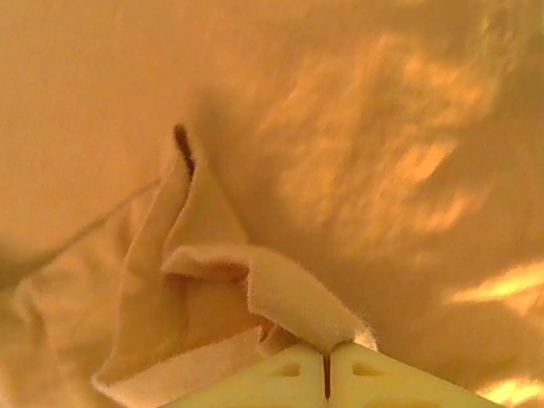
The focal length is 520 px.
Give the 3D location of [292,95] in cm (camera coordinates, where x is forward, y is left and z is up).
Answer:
(21.4, -0.9, 4.6)

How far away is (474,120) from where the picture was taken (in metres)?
0.21

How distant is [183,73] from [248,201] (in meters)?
0.06

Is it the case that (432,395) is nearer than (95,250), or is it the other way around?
(432,395)

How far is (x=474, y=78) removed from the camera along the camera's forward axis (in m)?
0.21

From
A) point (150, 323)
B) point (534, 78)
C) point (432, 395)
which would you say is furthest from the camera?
point (534, 78)

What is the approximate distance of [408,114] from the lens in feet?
0.69

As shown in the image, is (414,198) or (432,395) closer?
(432,395)

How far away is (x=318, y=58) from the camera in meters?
0.21

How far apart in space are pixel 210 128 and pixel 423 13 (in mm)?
104

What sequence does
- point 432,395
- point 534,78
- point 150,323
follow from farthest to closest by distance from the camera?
1. point 534,78
2. point 150,323
3. point 432,395

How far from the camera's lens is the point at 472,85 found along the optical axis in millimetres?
210

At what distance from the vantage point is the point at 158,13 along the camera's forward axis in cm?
21.9

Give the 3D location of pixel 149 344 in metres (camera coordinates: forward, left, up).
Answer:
(0.185, 0.042, -0.049)

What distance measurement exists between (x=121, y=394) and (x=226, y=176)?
8.8 centimetres

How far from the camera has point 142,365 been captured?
0.18 m

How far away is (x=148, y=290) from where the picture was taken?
0.19 m

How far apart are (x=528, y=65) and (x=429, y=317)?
0.12 meters

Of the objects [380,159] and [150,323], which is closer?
[150,323]

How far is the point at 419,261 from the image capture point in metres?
0.21

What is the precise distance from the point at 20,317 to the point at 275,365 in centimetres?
16.5

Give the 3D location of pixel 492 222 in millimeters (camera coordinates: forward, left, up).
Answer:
(208, -92, -8)

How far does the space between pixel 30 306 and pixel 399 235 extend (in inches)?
5.93
